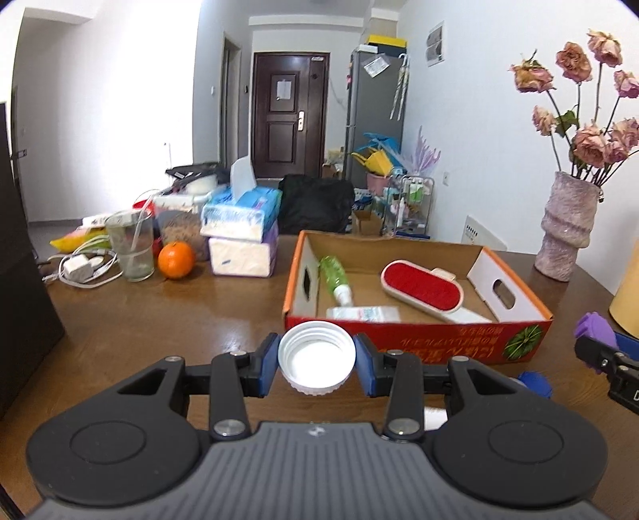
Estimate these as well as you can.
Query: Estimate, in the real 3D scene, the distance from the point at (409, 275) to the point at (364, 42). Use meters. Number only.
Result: 3.834
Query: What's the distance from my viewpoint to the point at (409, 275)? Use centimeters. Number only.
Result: 43.0
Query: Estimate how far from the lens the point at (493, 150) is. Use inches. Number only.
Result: 47.9
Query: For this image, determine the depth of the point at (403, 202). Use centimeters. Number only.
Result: 201.5
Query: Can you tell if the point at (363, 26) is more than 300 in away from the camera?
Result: No.
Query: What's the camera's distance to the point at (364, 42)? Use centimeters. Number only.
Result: 296.1
